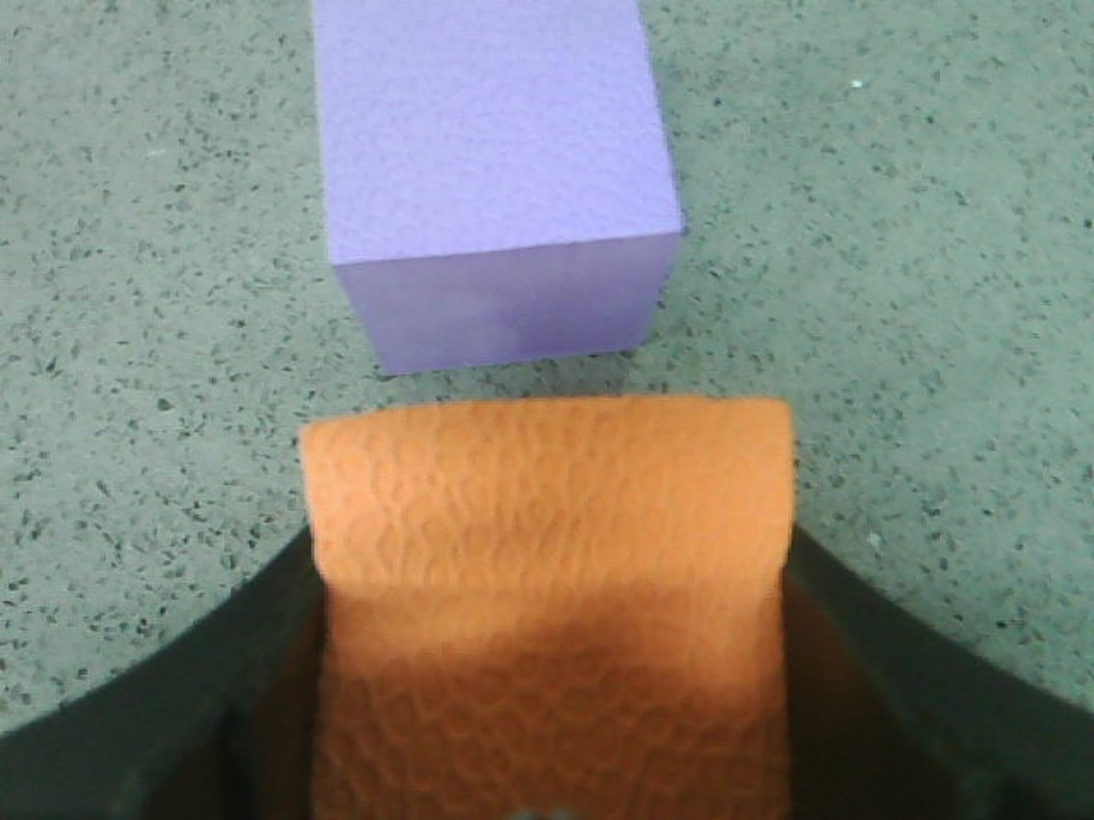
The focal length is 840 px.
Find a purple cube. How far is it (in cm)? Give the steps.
Location: (494, 169)
Endpoints: (325, 190), (671, 162)
Size in the image = sqrt((671 - 325)^2 + (190 - 162)^2) = 347 px
Actual size ≈ 5.9 cm
Distance = focal length * actual size / size in the image = 840 * 5.9 / 347 = 14.3 cm
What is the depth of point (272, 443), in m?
0.188
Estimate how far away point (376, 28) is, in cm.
15.2
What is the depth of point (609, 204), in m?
0.142
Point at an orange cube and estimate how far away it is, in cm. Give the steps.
Location: (549, 513)
Endpoints: (327, 608), (782, 608)
Size in the image = 782 - 327 = 455 px
Actual size ≈ 5.1 cm
Distance = focal length * actual size / size in the image = 840 * 5.1 / 455 = 9.4 cm
